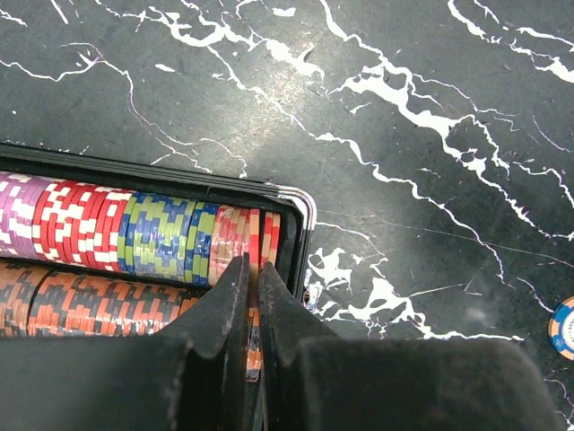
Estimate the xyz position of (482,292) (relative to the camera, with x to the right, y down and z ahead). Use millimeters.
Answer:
(111, 44, 228)

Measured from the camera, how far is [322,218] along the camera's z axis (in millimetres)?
217

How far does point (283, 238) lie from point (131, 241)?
68 mm

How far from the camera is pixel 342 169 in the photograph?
215 mm

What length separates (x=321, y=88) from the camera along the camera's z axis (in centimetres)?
20.9

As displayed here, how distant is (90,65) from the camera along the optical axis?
0.652ft

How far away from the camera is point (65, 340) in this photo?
32mm

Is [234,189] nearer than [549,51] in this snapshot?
Yes

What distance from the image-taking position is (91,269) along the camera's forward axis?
184 millimetres

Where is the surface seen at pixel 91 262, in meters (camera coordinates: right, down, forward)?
(-0.089, 0.021, 0.170)

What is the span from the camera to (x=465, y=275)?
22.7cm

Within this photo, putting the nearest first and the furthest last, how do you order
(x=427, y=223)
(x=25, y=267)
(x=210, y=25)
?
(x=25, y=267) → (x=210, y=25) → (x=427, y=223)

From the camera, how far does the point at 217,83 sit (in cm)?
20.5

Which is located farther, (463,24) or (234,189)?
(463,24)

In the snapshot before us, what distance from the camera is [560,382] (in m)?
0.238

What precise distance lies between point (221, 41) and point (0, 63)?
119 millimetres

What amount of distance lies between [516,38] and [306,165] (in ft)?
0.423

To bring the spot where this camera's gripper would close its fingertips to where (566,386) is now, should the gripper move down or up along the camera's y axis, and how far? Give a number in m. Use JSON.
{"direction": "down", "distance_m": 0.082}

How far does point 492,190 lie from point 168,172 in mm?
174

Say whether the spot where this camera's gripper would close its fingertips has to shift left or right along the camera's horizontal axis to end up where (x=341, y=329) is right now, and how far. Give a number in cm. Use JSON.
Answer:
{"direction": "right", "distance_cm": 4.4}

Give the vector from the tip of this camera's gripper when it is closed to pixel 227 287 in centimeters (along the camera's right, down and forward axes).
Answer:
(-0.4, 0.1, -4.1)

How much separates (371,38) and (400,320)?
15.6 cm

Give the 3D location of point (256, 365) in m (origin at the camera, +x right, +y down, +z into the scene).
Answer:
(-0.014, 0.068, 0.174)

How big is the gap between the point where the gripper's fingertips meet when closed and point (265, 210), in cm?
4.0

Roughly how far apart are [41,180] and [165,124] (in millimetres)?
68

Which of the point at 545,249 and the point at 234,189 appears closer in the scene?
the point at 234,189

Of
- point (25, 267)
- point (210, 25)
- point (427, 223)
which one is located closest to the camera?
point (25, 267)
